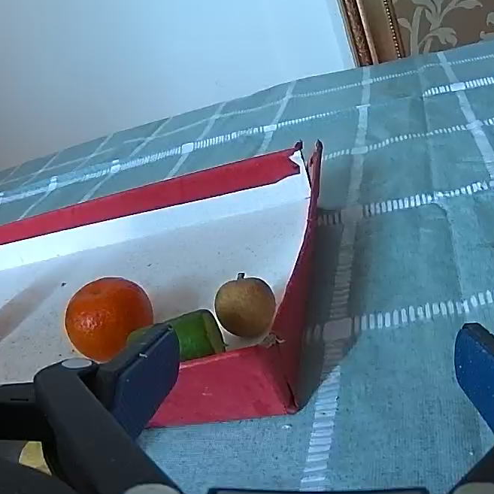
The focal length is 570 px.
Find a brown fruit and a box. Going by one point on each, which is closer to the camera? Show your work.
Brown fruit: pixel (246, 303), depth ≈ 23.5 cm
Box: pixel (183, 235), depth ≈ 35.6 cm
Comparison: 23.5 < 35.6
Closer to the camera: brown fruit
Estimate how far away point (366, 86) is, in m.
0.59
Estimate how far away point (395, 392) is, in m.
0.19
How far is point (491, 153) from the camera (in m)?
0.35
